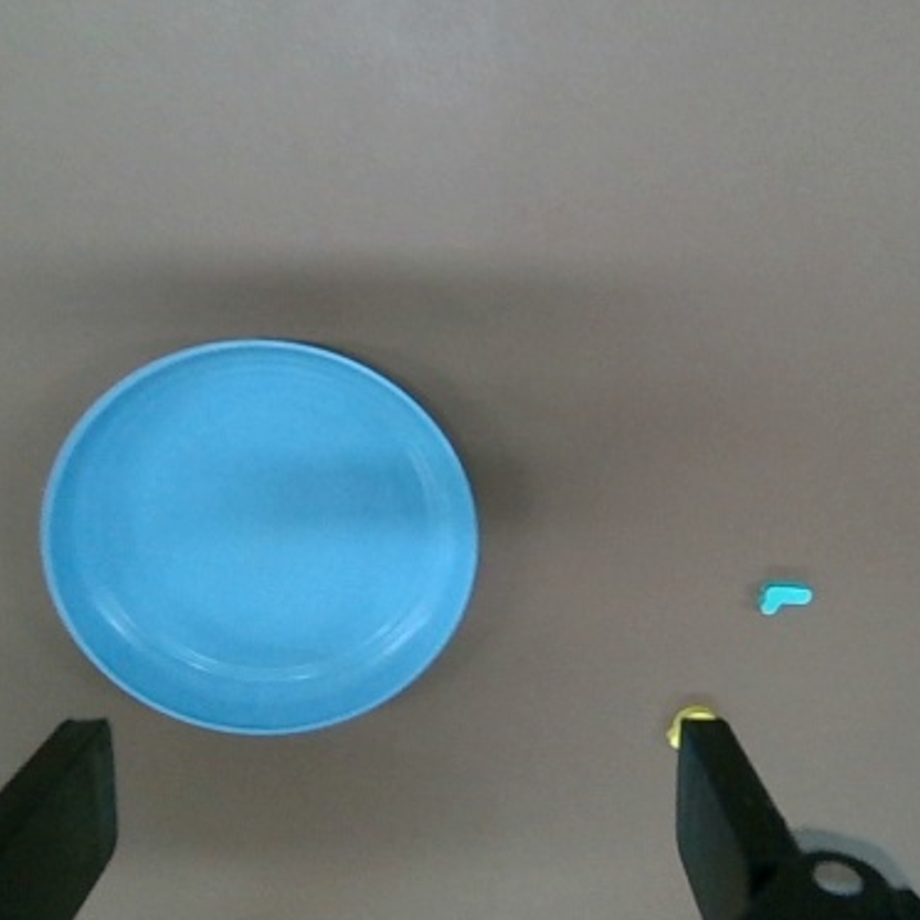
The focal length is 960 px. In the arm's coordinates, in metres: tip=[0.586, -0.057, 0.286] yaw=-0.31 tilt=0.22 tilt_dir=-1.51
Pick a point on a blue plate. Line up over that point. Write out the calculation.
Blue plate: at (257, 529)
Going straight down, the gripper lands at: (384, 332)
Offset right in the image ≈ -0.064 m
Offset up in the image ≈ -0.094 m
Image right, in the arm's axes = (cos(yaw), sin(yaw)) = (cos(-0.31), sin(-0.31)) = (0.952, -0.305)
Image up, in the arm's axes = (-sin(yaw), cos(yaw)) = (0.305, 0.952)
Move = offset right × image right + offset up × image up = -0.064 × (0.952, -0.305) + (-0.094) × (0.305, 0.952) = (-0.090, -0.070) m
Target = tip + move = (0.586, -0.057) + (-0.090, -0.070) = (0.496, -0.127) m
Length of the move = √((-0.090)² + (-0.070)²) = 0.114 m
Lined up already (within 0.02 m)? 0.114 ≥ 0.02, so no
